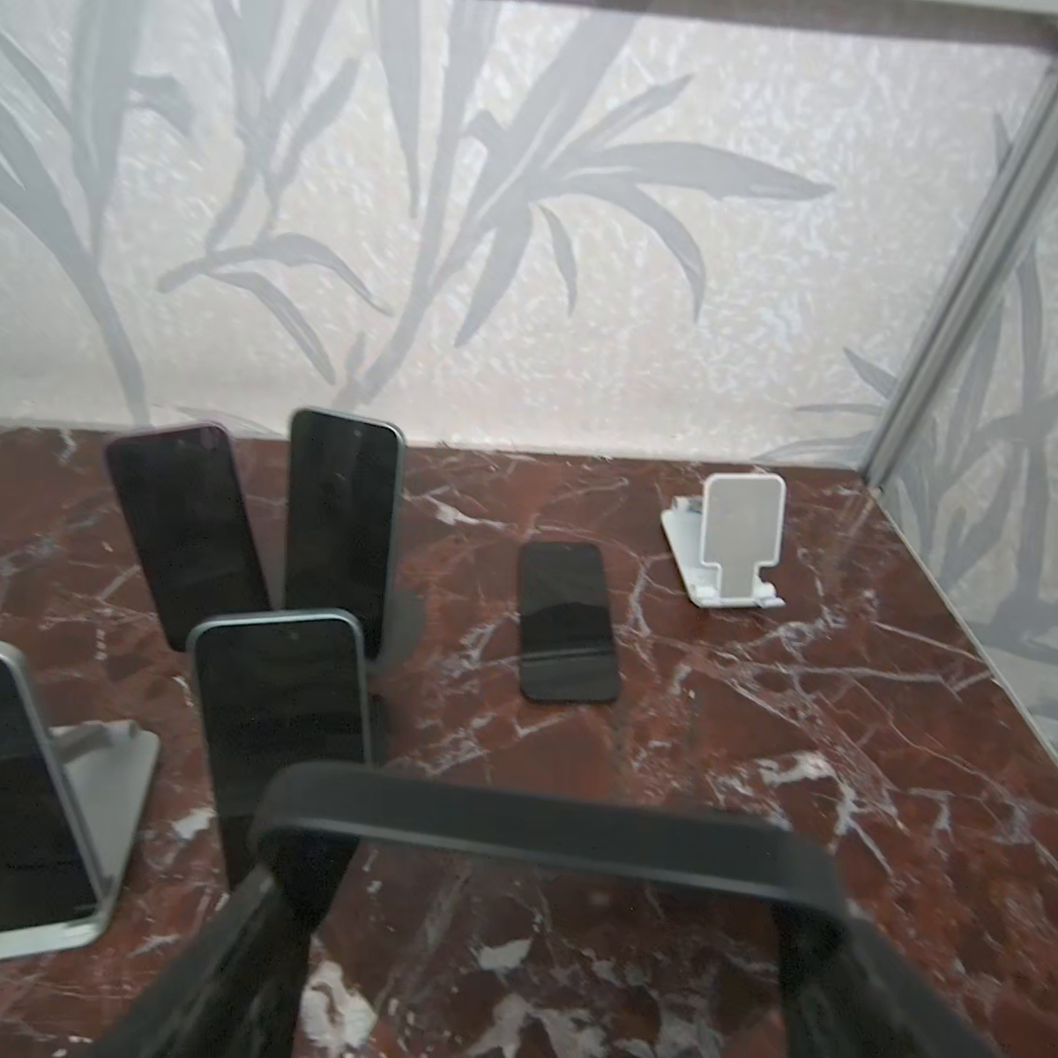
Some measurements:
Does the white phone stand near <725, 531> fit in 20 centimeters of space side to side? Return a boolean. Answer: True
